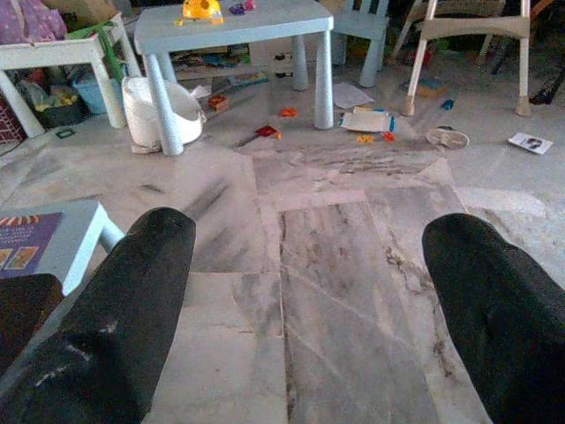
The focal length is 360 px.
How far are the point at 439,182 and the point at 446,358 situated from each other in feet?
2.11

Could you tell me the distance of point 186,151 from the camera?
4.753ft

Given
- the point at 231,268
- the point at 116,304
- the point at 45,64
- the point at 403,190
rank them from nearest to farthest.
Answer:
the point at 116,304 < the point at 231,268 < the point at 403,190 < the point at 45,64

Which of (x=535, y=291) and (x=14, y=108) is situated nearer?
(x=535, y=291)

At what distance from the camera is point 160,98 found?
1290 millimetres

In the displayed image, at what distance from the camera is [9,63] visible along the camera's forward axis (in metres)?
1.46

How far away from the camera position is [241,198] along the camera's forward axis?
1.22 meters

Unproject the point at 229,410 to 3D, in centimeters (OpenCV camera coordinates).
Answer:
(-12.1, 41.2, 75.0)

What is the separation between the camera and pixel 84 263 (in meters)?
0.74

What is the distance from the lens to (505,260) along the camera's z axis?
0.07 meters

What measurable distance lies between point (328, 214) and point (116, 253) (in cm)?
109.1

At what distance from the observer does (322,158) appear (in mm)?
1378

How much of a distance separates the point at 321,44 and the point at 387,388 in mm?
1135

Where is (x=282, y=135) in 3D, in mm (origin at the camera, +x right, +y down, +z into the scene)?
(-17, -321, 1510)

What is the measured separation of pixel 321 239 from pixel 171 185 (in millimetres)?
583

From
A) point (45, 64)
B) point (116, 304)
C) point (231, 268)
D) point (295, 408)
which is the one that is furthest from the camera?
point (45, 64)

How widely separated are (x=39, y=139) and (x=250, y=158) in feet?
3.23

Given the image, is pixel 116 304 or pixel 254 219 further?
pixel 254 219

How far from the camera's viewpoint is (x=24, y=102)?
157.5 centimetres

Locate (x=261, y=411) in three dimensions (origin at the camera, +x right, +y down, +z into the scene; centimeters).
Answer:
(-5.3, 41.3, 74.8)

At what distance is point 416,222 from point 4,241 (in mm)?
1054

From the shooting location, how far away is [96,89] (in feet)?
5.29
